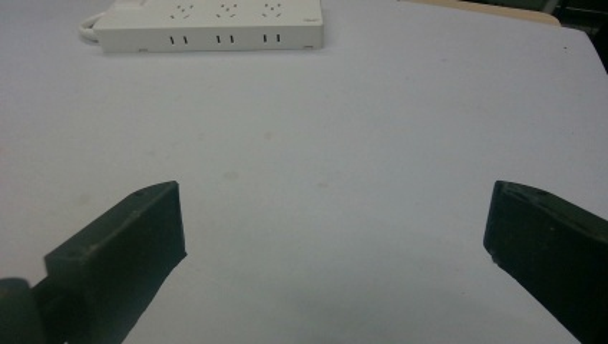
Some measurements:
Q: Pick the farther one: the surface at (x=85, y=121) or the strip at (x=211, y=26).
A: The strip at (x=211, y=26)
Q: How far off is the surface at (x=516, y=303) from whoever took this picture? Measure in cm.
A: Approx. 14.7 cm
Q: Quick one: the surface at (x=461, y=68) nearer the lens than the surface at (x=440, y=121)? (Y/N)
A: N
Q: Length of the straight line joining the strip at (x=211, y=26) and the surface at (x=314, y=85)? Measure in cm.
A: Approx. 11.3 cm
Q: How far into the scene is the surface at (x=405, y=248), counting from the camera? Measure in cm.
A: Approx. 16.6 cm
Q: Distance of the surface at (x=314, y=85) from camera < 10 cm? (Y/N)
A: N
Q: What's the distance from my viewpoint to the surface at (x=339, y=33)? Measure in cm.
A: Approx. 32.4 cm
